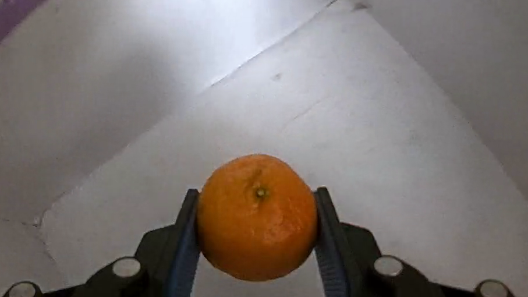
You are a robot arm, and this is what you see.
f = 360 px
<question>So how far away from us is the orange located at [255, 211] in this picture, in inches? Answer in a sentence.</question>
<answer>From the viewpoint of this photo, the orange located at [255, 211] is 3.7 inches away.</answer>
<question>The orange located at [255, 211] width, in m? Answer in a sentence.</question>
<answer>For the orange located at [255, 211], the width is 0.035 metres.</answer>
